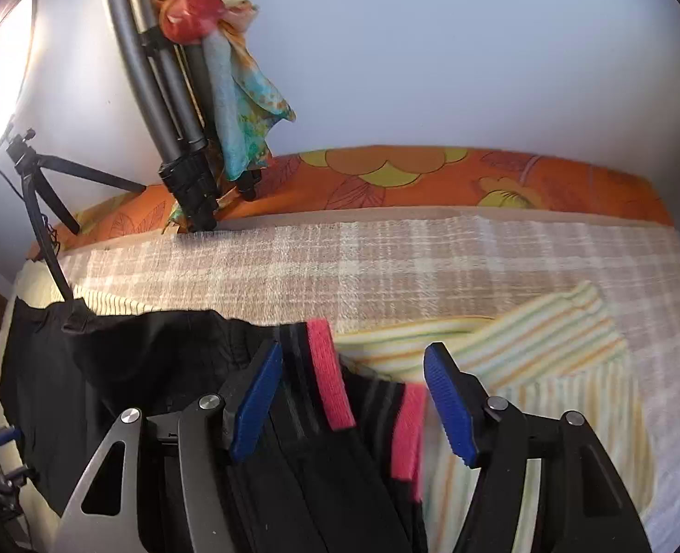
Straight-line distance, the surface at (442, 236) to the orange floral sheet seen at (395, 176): 7.1 cm.
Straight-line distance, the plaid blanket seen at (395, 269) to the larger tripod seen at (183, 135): 16.9 cm.
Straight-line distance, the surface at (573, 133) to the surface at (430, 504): 31.5 cm.
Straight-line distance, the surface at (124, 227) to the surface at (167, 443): 30.9 cm.
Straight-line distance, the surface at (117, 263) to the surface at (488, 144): 38.3 cm.
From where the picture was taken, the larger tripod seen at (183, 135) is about 15.2 cm away.
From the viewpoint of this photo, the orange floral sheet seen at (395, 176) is 22.8 cm away.
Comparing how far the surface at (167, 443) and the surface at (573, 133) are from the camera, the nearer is the surface at (167, 443).
